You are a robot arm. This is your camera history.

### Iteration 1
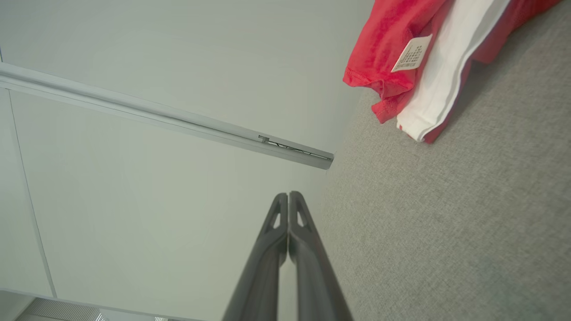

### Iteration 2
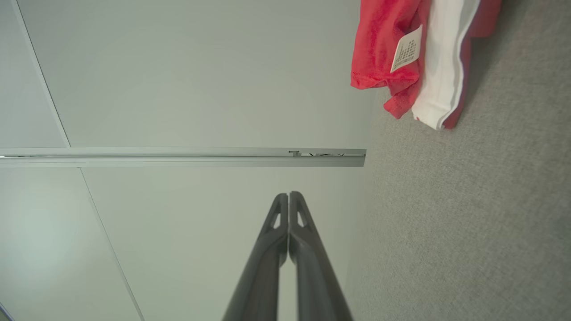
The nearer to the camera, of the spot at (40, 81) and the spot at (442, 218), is the spot at (442, 218).
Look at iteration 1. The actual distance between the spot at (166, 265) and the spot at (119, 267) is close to 0.207m.
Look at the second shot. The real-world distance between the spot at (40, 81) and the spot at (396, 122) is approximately 0.974m.
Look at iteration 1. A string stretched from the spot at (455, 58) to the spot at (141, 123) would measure 0.782m.
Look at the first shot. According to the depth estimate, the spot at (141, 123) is 0.681m from the camera.
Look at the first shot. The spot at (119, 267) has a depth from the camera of 0.932m.
